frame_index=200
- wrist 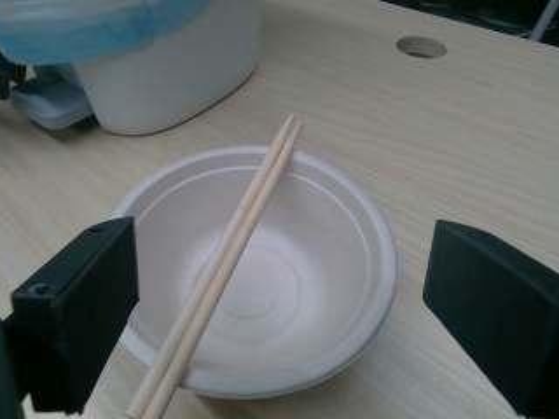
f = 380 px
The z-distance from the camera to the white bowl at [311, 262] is twenty-one centimetres.
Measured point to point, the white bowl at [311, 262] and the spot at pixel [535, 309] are fourteen centimetres apart.
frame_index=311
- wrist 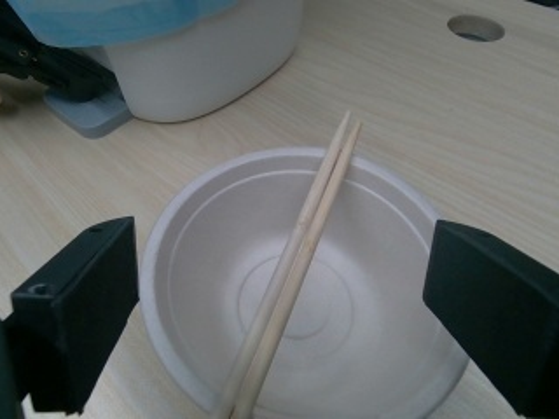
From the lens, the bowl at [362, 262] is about twenty centimetres away.
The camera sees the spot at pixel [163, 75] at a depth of twenty-three centimetres.
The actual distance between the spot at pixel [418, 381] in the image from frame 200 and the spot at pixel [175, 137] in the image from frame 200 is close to twenty-two centimetres.
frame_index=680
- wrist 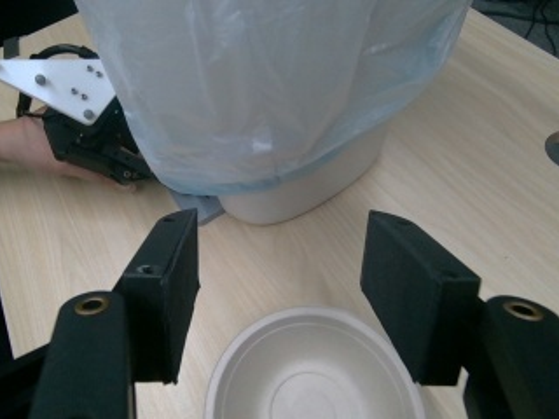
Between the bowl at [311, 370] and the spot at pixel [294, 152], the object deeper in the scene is the bowl at [311, 370].
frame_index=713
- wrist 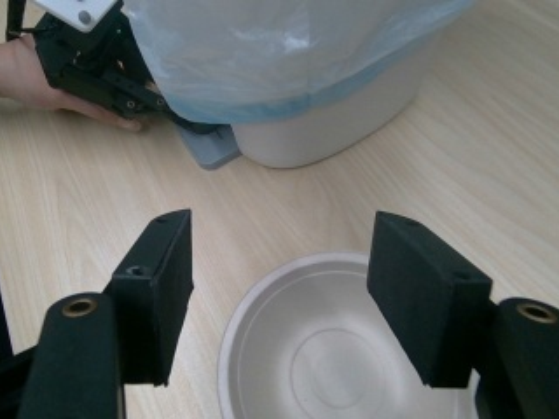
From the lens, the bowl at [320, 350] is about twenty-five centimetres away.
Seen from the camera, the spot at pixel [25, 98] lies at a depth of twenty-nine centimetres.
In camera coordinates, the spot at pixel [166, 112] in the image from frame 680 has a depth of twenty centimetres.
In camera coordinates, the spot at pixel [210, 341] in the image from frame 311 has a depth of sixteen centimetres.
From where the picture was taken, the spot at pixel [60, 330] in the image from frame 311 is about six centimetres away.
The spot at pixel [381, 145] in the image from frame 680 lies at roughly thirty-five centimetres from the camera.
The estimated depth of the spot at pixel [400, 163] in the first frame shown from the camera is twenty-eight centimetres.
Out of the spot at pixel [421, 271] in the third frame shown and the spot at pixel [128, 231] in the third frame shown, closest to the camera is the spot at pixel [421, 271] in the third frame shown.
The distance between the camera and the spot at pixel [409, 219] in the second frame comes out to eighteen centimetres.
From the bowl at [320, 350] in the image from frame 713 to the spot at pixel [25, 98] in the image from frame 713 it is twenty-nine centimetres.
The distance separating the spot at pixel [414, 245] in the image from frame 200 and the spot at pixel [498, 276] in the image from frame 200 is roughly fifteen centimetres.
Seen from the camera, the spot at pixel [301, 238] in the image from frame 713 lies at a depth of twenty-eight centimetres.
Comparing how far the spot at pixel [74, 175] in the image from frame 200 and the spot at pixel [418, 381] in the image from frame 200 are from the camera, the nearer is the spot at pixel [418, 381] in the image from frame 200.
